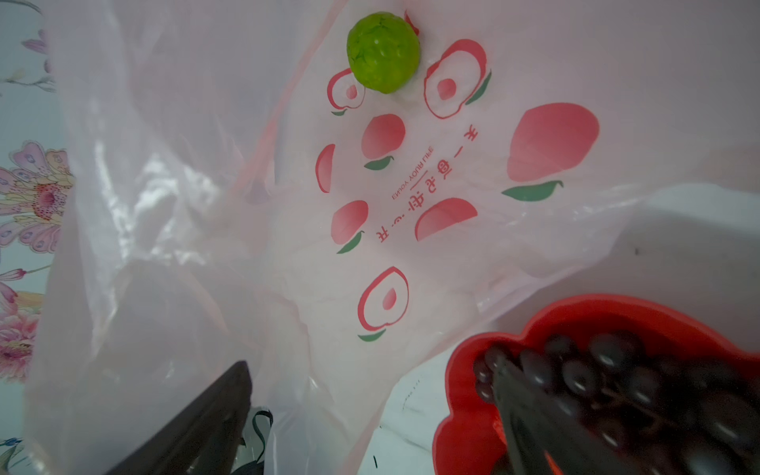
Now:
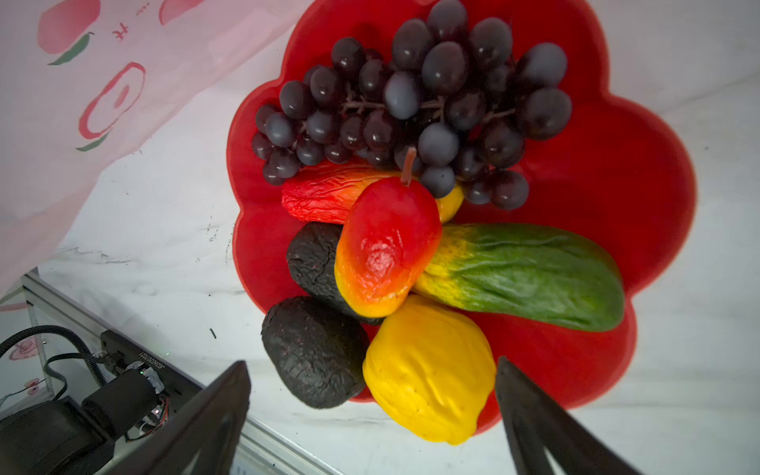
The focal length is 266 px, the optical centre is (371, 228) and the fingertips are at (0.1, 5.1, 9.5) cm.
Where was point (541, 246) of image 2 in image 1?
out of view
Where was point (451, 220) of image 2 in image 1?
out of view
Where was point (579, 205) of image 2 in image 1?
out of view
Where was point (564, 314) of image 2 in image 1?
out of view
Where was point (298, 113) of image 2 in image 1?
[547, 389]
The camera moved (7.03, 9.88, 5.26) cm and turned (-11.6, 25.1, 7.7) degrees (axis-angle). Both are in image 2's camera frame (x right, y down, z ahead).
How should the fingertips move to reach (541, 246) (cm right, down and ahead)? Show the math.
In image 1: out of view, so can't triangulate
Depth ≈ 12.5 cm
Right of the camera = (x − centre x) × depth / focal length = (541 − 371) × 12.5 / 266 = 8.0 cm
Down from the camera = (y − centre y) × depth / focal length = (246 − 228) × 12.5 / 266 = 0.8 cm
From the fingertips = (right, down, depth) − fingertips = (8.0, 0.8, 12.5) − (0.1, 5.1, 9.5) = (7.9, -4.3, 3.0) cm
Between the fingers? no
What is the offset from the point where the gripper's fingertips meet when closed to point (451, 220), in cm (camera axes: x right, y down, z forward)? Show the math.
In image 1: out of view, so can't triangulate
Depth ≈ 17.9 cm
Right of the camera = (x − centre x) × depth / focal length = (451 − 371) × 17.9 / 266 = 5.4 cm
Down from the camera = (y − centre y) × depth / focal length = (220 − 228) × 17.9 / 266 = -0.5 cm
From the fingertips = (right, down, depth) − fingertips = (5.4, -0.5, 17.9) − (0.1, 5.1, 9.5) = (5.3, -5.6, 8.4) cm
Between the fingers? no
